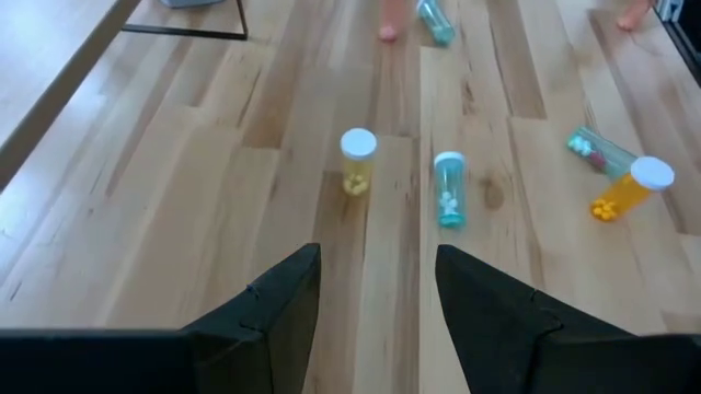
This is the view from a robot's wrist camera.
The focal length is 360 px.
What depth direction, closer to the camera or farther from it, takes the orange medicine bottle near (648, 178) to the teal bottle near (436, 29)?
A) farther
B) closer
A)
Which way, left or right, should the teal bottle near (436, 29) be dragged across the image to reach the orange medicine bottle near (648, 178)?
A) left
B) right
B)
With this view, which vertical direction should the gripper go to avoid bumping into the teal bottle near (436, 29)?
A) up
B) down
B)
